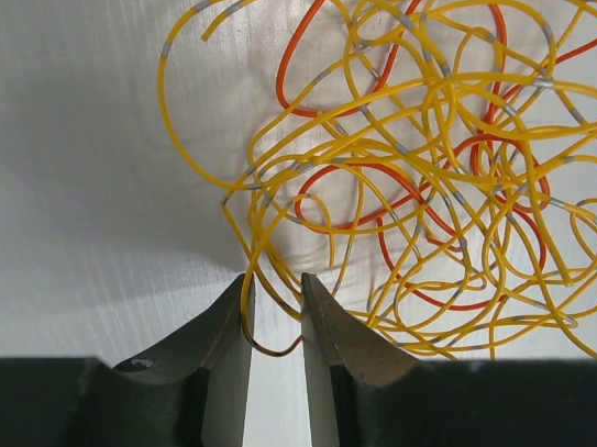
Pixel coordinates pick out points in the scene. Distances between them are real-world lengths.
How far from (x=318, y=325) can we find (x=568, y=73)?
12.6 centimetres

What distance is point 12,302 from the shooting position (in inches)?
5.18

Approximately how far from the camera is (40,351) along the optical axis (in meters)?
0.14

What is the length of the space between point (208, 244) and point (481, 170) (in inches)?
3.77

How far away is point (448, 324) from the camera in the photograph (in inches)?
7.55

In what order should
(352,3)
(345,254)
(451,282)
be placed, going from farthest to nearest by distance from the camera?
(451,282)
(345,254)
(352,3)

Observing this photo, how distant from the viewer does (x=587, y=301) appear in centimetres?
21.4

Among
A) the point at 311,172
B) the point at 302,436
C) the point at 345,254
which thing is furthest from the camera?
the point at 302,436

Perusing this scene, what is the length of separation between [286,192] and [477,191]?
70 mm

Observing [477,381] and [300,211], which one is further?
[300,211]

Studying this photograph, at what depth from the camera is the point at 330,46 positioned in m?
0.12

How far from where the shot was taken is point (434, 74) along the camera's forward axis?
123mm

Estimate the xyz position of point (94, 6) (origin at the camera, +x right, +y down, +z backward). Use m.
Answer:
(-0.050, -0.053, -0.101)

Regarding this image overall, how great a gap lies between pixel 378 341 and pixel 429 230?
0.09 metres

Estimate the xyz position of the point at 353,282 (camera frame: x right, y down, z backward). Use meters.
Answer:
(0.021, 0.024, -0.167)

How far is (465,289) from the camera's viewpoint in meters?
0.18

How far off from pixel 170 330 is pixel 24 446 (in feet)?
0.44

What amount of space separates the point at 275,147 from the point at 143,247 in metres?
0.05

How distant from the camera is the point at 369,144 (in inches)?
5.08

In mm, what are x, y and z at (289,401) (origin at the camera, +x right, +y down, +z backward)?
(-5, 84, -195)

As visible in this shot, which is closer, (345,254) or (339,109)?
(339,109)

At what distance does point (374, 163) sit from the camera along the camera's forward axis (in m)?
0.13

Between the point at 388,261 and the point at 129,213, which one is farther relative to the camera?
the point at 388,261
